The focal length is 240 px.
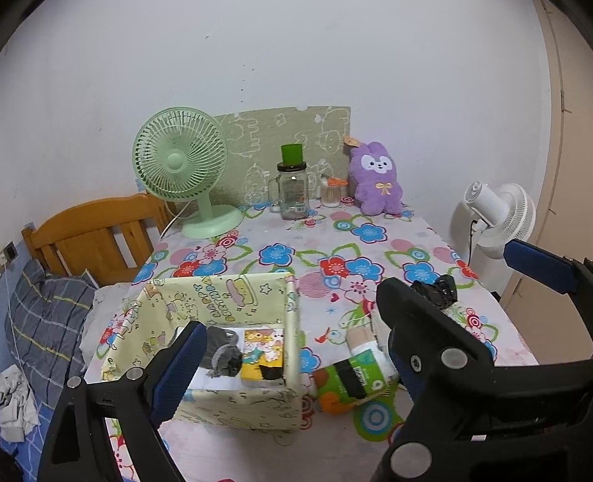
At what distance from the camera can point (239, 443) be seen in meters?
0.183

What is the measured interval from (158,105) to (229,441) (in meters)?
0.786

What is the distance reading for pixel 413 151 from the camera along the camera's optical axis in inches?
26.91

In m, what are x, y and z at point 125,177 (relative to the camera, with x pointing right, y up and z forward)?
(-0.561, 0.219, 0.634)

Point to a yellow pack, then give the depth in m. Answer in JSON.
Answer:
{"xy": [261, 352], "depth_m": 0.255}

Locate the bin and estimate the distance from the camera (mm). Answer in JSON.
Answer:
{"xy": [230, 297], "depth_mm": 287}

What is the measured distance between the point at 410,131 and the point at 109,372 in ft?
2.870

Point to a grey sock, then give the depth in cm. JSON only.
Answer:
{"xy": [218, 352], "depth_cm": 24.2}

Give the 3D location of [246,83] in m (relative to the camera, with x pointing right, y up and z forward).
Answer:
(-0.134, 0.437, 0.555)

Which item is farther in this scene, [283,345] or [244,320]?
[244,320]

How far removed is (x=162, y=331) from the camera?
10.91 inches

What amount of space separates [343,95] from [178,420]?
783mm

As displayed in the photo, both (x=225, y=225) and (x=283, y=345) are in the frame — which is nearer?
(x=283, y=345)

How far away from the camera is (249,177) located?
699mm

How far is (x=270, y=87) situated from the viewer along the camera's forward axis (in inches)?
22.36

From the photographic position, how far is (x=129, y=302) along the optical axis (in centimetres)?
37.8

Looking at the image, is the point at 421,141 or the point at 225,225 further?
the point at 421,141

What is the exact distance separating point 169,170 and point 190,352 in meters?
0.450

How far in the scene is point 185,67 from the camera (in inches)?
19.71

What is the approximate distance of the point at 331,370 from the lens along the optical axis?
236 mm
